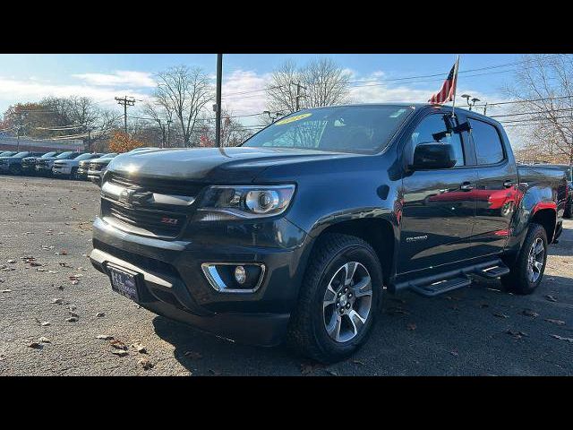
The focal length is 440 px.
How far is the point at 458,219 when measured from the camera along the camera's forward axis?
4125 mm

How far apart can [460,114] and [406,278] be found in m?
1.91

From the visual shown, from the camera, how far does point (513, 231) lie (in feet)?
16.6

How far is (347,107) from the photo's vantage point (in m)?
4.39

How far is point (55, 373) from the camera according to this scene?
2.89 m

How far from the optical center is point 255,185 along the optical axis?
2.70 meters

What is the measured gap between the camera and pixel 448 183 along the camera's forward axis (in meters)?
3.97

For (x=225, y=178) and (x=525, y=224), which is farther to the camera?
(x=525, y=224)

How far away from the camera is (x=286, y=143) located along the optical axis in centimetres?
427

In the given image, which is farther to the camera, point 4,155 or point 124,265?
point 4,155

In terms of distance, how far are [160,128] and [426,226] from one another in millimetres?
74300

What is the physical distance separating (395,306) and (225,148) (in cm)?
244

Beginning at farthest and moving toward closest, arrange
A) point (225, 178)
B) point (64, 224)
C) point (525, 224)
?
point (64, 224)
point (525, 224)
point (225, 178)

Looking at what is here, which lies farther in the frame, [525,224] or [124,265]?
[525,224]

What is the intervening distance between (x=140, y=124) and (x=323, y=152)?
80.9 m

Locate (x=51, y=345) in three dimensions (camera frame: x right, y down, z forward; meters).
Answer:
(-1.75, 0.97, 3.30)

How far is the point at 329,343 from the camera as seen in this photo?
3.06 metres

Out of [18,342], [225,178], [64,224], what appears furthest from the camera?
[64,224]

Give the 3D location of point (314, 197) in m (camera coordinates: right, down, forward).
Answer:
(0.18, -0.11, 2.86)

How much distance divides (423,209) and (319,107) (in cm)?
164

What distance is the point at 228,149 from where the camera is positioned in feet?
12.5

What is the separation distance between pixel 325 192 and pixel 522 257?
3631 millimetres

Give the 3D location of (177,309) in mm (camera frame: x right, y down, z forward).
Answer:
(-694, 603, 2826)
